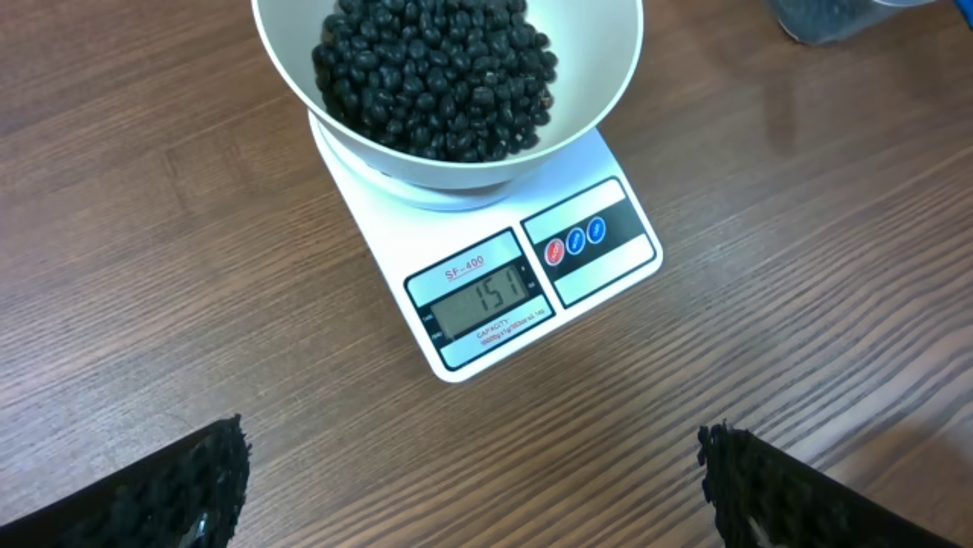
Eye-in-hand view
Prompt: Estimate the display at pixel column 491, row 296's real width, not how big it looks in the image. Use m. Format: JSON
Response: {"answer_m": 0.020}

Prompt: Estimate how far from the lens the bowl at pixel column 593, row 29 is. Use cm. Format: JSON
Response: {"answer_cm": 25.1}

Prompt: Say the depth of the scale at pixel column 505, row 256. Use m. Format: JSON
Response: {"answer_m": 0.273}

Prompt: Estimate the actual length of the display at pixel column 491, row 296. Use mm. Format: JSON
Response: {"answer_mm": 50}

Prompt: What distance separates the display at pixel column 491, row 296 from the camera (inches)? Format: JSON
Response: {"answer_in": 10.6}

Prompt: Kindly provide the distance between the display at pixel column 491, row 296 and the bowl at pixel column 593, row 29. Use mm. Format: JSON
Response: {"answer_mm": 147}

